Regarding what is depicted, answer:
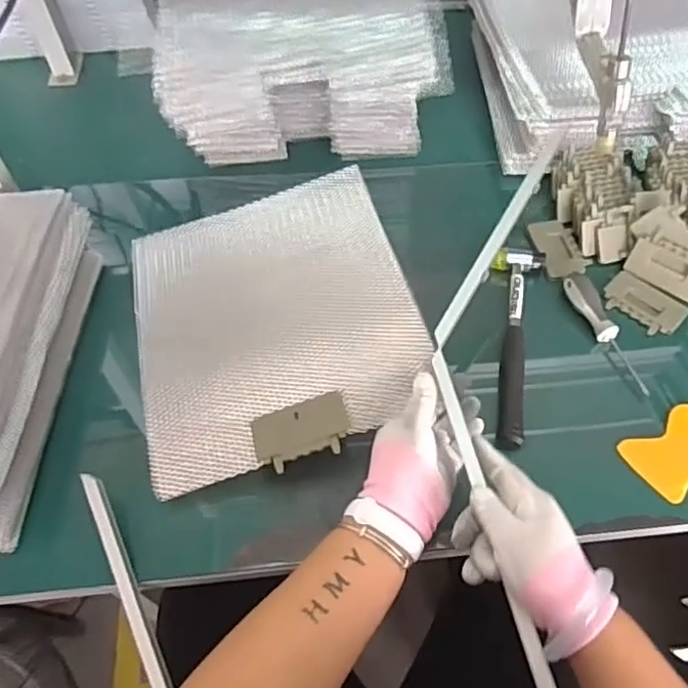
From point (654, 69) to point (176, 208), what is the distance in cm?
78.1

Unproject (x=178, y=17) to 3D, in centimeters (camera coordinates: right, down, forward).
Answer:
(-16.7, -33.4, 67.7)

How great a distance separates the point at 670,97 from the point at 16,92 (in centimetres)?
86.6

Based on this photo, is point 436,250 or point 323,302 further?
point 436,250

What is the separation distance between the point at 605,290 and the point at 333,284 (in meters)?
0.306

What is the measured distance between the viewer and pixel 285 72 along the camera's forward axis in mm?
636

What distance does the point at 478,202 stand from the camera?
2.872 feet

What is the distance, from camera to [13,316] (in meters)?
0.581

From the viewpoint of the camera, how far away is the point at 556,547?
17.10 inches

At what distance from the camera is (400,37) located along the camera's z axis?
24.62 inches

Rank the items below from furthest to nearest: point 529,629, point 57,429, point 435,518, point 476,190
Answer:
1. point 476,190
2. point 57,429
3. point 435,518
4. point 529,629

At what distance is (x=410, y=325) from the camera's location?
0.584 meters

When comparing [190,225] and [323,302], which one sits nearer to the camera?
[323,302]

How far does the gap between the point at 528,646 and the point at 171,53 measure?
2.083ft

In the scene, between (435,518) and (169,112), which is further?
(169,112)

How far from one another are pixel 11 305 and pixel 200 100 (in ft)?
0.882

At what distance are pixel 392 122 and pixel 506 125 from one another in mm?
163

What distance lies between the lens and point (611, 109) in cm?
33.5

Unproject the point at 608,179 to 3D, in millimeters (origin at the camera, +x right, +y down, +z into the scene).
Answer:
(314, -191, 722)

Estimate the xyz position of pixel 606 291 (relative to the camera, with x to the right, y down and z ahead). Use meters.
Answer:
(0.295, -0.057, 0.675)

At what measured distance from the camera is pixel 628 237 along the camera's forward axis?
2.255ft

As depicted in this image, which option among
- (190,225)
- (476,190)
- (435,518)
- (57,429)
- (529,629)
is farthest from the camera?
(476,190)

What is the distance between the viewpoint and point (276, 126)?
2.585ft
